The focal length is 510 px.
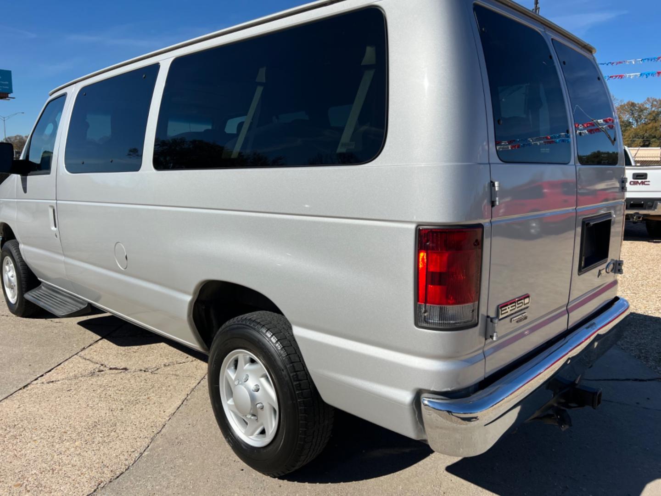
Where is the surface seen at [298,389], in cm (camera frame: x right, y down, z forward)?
(-15, 66, 238)

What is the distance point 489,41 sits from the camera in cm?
211

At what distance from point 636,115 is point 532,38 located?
274 ft

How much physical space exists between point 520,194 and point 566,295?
83cm

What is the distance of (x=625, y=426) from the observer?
128 inches

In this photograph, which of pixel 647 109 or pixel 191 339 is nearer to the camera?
pixel 191 339

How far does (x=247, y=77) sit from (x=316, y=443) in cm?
189

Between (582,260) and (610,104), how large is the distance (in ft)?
4.04

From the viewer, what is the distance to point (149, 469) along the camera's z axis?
280 centimetres

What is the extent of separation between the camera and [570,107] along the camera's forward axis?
270cm

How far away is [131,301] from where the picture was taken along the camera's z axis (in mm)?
3547

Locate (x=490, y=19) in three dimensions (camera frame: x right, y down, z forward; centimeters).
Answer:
(68, -97, 216)

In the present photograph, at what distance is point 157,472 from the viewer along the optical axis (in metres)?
2.77

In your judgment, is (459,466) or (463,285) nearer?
(463,285)

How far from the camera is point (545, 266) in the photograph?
240 cm

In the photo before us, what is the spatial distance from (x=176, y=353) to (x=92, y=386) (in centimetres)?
80

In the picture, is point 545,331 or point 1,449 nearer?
point 545,331

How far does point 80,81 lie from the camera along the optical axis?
426 centimetres

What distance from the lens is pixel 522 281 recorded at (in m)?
2.25

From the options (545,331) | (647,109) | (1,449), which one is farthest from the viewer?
(647,109)

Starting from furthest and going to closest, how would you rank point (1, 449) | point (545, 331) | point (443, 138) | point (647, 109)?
point (647, 109)
point (1, 449)
point (545, 331)
point (443, 138)

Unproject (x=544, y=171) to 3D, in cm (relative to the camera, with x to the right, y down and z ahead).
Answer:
(98, -35, 232)

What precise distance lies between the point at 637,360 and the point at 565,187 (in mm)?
2574
